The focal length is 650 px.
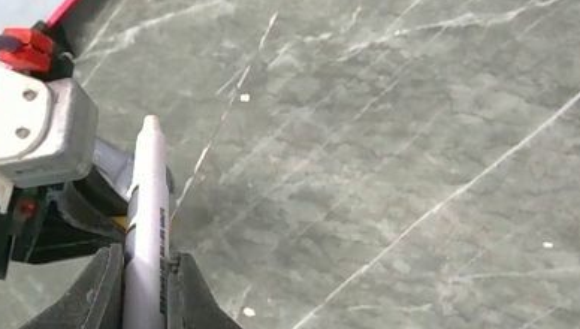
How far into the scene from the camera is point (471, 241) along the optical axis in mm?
372

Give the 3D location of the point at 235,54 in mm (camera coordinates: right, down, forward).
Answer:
(-40, -77, 456)

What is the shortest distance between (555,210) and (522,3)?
0.12 metres

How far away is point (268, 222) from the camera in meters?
0.42

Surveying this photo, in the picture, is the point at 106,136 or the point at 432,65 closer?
the point at 432,65

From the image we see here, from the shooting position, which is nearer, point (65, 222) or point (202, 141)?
point (65, 222)

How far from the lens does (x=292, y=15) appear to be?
445 mm

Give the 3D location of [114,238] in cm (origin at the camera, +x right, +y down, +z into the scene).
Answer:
(-11.2, 4.7, 40.1)

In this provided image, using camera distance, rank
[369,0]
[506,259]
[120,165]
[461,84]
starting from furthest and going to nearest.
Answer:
[120,165] → [369,0] → [461,84] → [506,259]

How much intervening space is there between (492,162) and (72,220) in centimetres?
23.1

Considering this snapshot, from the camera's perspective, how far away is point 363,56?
16.52 inches

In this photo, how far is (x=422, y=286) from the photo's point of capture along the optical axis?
0.38m

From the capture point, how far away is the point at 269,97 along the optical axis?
0.44m

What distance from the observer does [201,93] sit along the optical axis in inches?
18.14

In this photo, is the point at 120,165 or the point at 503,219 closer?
the point at 503,219

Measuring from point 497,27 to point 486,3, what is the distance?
0.02m

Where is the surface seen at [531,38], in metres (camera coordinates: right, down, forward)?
(0.128, -0.069, 0.384)

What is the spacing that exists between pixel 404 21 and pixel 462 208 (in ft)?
0.39

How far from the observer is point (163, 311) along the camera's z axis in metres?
0.12

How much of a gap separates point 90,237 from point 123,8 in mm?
205

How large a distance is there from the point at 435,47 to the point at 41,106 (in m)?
0.24

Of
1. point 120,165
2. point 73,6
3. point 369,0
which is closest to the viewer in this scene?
point 369,0

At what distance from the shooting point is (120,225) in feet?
1.30
